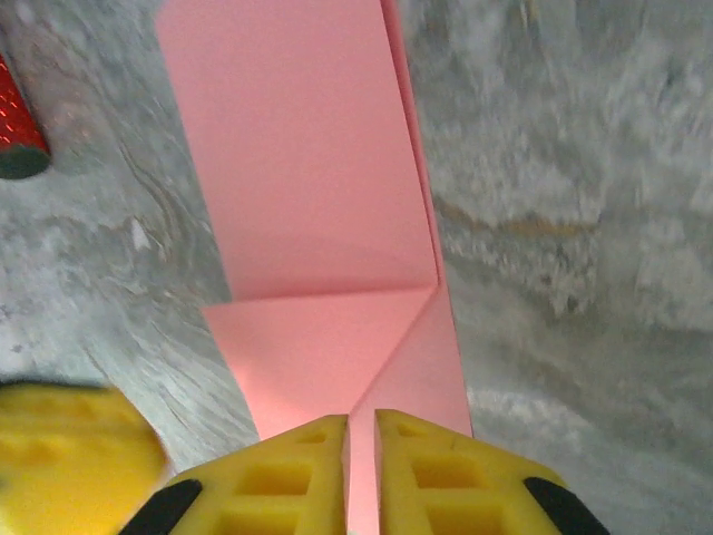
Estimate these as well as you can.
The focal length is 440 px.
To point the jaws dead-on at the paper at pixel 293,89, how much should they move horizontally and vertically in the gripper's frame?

2.0 cm left and 6.5 cm up

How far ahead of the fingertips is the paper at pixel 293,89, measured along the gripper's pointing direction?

6.9 cm

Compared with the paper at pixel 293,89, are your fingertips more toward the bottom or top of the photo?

bottom

